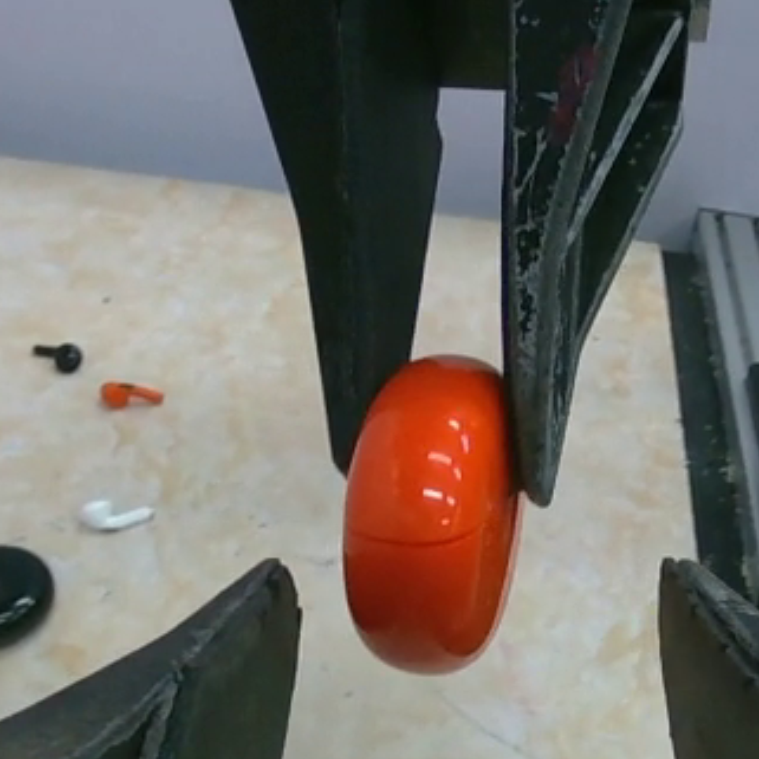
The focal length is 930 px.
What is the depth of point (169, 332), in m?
0.56
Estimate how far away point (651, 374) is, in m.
0.57
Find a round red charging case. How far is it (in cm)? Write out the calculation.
Position in the image: (431, 497)
Edge pixels: (421, 672), (444, 359)
Size in pixels = √((444 − 421)² + (672 − 359)²) = 314 px
Real size ≈ 4.5 cm
Depth = focal length × real size ÷ size in pixels = 930 × 4.5 ÷ 314 = 13.3 cm
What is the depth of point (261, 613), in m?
0.12
